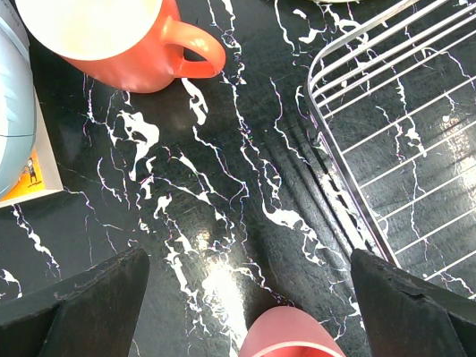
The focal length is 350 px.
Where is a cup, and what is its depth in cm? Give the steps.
Pixel: (125, 38)
Opposite edges: (40, 42), (218, 42)
Size in pixels = 218 - 40 = 178 px
Real size ≈ 9.7 cm
Depth = focal length * real size / size in pixels = 350 * 9.7 / 178 = 19.1 cm
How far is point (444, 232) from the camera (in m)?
0.292
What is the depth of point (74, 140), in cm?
29.2
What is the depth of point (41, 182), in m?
0.268
